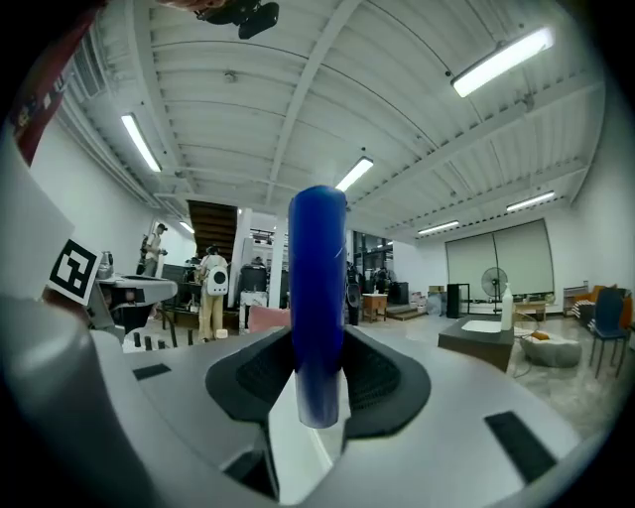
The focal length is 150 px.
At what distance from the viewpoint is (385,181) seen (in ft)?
7.951

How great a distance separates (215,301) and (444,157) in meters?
3.849

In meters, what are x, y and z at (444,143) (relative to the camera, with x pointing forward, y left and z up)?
(1.386, -1.643, 1.436)

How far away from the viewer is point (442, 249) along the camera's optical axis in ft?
13.731

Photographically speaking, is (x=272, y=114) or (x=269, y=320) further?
(x=272, y=114)

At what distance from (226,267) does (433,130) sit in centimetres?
350.9

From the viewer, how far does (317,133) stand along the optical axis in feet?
5.260

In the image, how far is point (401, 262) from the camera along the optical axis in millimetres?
5488

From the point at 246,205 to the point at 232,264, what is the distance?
132.5 cm

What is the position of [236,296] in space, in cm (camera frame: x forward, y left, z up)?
(296.4, 184.2, -99.1)

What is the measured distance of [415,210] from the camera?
128.96 inches

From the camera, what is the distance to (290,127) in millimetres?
1390

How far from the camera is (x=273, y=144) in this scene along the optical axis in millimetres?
1775

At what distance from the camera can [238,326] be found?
2.557 metres

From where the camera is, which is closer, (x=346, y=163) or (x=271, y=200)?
(x=346, y=163)

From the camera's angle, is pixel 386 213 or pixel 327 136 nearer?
pixel 327 136

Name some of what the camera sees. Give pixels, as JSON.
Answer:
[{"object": "bottle", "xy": [318, 297]}]

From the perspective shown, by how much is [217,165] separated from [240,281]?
7.650 ft
